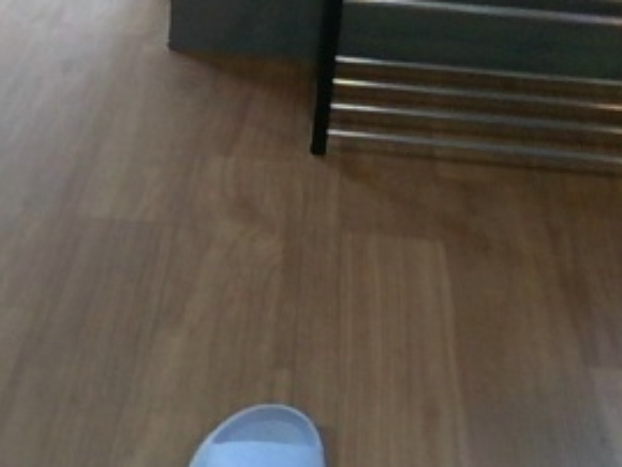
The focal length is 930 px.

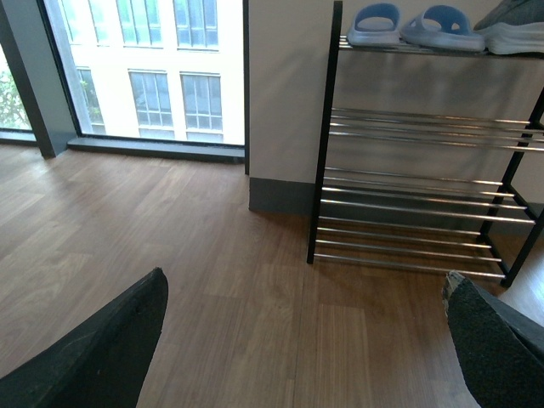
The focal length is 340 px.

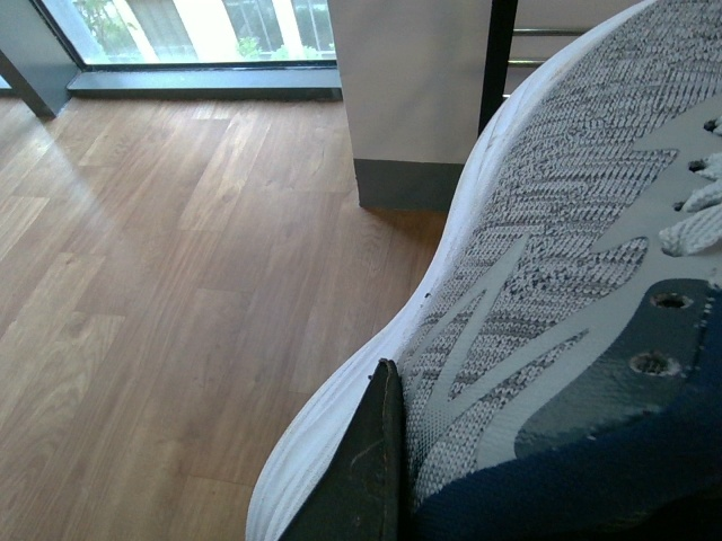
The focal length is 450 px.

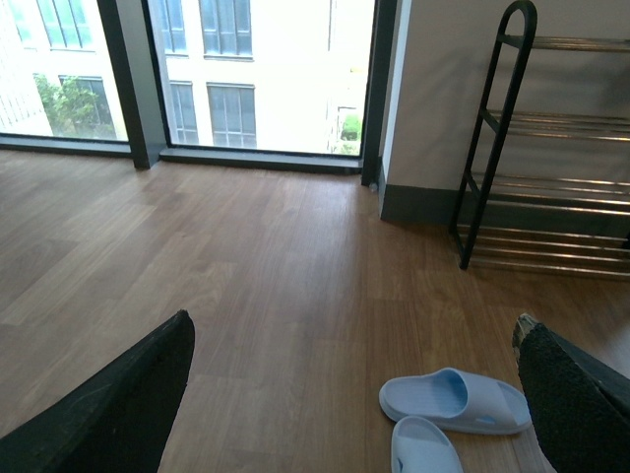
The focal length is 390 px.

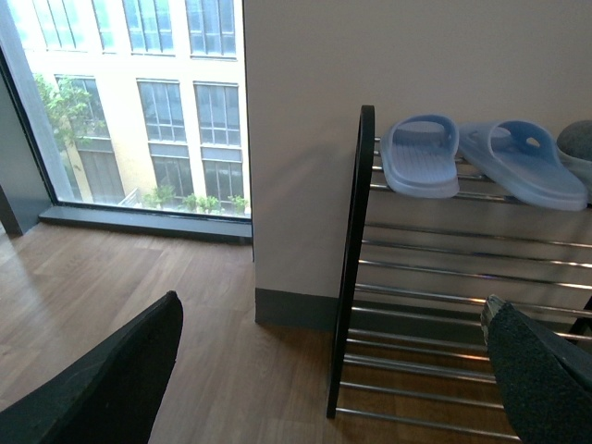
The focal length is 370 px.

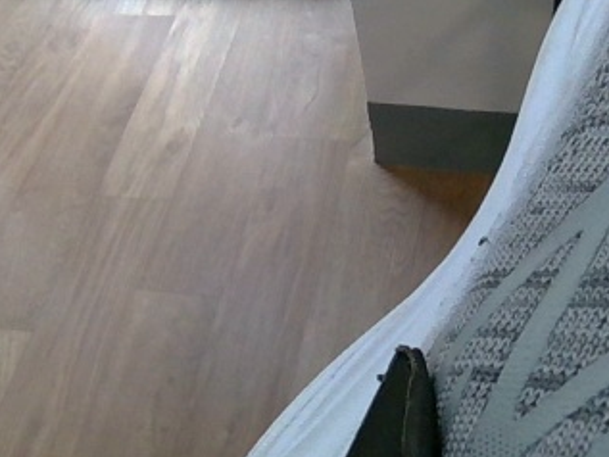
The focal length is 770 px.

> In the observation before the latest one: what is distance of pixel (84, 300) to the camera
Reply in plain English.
Somewhere near 103.5 centimetres.
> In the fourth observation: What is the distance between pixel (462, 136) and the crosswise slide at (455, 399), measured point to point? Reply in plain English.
About 66.5 centimetres, straight-line.
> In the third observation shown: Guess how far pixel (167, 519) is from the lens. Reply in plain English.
It's roughly 64.6 centimetres from the lens.
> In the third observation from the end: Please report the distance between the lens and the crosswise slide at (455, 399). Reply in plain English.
About 62.6 centimetres.
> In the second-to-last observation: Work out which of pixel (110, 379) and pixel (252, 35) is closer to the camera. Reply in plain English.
Should be pixel (110, 379).
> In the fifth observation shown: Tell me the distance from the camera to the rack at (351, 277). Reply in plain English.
It's 49.0 centimetres away.
